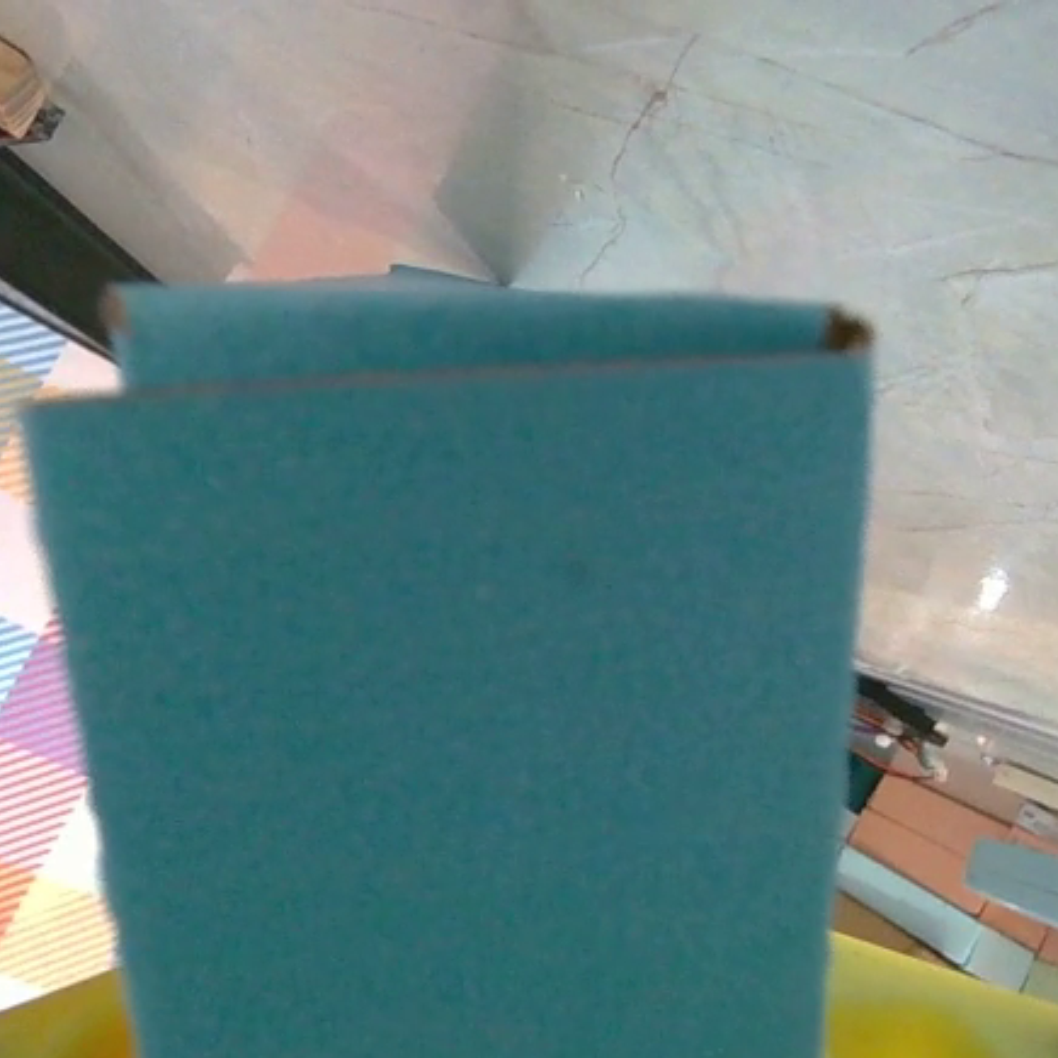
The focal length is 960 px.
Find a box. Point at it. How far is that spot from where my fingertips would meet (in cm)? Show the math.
Where the fingertips would meet: at (518, 945), depth ≈ 9.3 cm
Box: at (467, 729), depth ≈ 4.8 cm
Ahead = object depth − fingertip depth = 4.8 − 9.3 = -4.5 cm
Right of the fingertips ≈ -0.3 cm
Down from the fingertips ≈ -2.8 cm
Straight-line distance = √(ahead² + right² + down²) = √((-4.5)² + (-0.3)² + (-2.8)²) = 5.3 cm
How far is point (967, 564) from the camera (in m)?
0.232
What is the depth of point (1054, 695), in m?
0.311
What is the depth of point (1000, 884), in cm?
46.1
